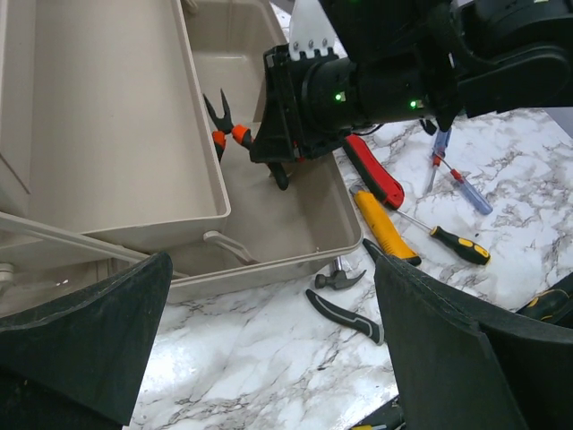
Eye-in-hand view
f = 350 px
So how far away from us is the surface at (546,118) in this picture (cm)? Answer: 70.7
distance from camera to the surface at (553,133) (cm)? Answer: 68.6
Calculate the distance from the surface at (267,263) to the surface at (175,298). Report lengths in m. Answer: 0.114
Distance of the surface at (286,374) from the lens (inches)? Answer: 14.7
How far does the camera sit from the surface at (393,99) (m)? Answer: 0.246
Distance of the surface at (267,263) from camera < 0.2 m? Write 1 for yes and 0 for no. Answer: 0
